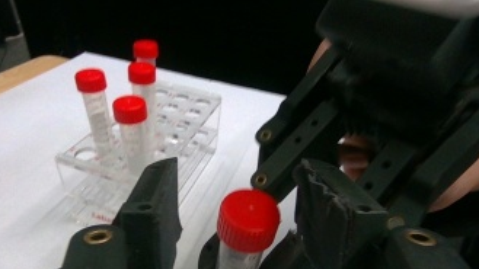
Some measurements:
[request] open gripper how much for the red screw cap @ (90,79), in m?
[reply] 0.020 m, roughly.
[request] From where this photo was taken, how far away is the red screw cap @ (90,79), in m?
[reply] The camera is 0.222 m from the red screw cap @ (90,79).
